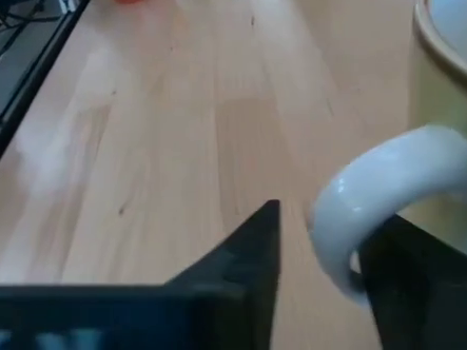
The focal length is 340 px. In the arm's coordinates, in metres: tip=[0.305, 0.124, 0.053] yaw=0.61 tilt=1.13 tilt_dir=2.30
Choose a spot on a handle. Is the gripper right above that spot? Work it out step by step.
Handle: pixel (367, 196)
Spot straight below the gripper: (340, 301)
Gap right in the picture ≈ 0.016 m
Gap up in the picture ≈ -0.016 m (measured in the arm's xy plane; from this camera angle, the point appears above the landing spot)
Picture right, in the arm's axes = (cos(yaw), sin(yaw)) = (cos(0.61), sin(0.61)) = (0.820, 0.573)
Picture up, in the arm's axes = (-sin(yaw), cos(yaw)) = (-0.573, 0.820)
Move = gap right × picture right + gap up × picture up = 0.016 × (0.820, 0.573) + (-0.016) × (-0.573, 0.820) = (0.022, -0.004) m
Goal = tip + move = (0.305, 0.124) + (0.022, -0.004) = (0.327, 0.120) m
Length of the move = √(0.022² + (-0.004)²) = 0.022 m
Lined up (within 0.02 m)? 0.022 ≥ 0.02, so no
